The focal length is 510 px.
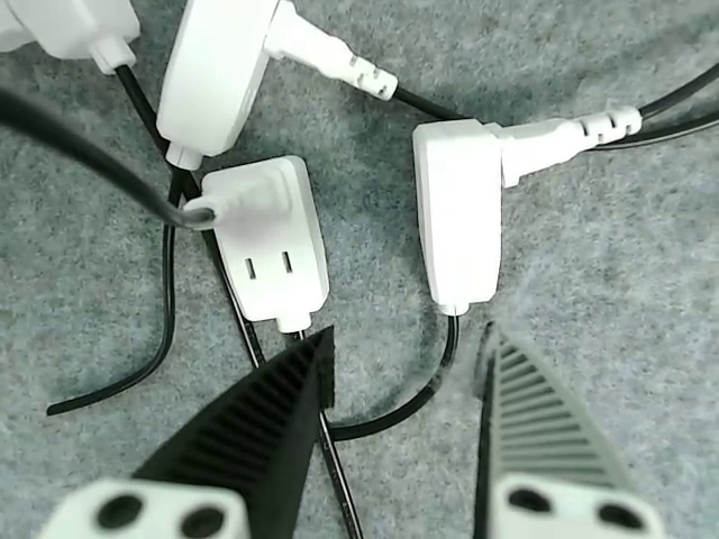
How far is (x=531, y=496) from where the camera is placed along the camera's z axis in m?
0.076

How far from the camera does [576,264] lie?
166 millimetres

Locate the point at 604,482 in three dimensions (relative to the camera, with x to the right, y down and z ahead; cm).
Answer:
(3.8, 3.3, 7.9)

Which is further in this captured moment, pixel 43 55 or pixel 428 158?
pixel 43 55

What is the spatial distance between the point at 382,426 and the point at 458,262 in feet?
0.247

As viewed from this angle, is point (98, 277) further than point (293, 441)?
Yes

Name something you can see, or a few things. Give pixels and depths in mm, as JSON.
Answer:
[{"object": "white plug", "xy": [460, 220], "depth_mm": 135}, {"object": "white socket block", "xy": [270, 240], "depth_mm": 153}]

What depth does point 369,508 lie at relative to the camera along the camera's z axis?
200 mm

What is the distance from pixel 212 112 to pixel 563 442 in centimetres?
11.5

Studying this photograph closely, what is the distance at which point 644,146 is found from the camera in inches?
6.10

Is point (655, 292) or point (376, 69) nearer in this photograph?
point (376, 69)

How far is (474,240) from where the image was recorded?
0.138 metres

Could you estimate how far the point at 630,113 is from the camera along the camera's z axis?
0.436 ft

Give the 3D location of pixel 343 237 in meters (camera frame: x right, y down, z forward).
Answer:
(-0.005, -0.012, 0.171)

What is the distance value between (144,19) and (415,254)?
11.3 cm

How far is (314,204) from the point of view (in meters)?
0.165

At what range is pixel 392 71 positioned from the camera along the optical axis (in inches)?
6.11

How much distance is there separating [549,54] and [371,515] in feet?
0.578
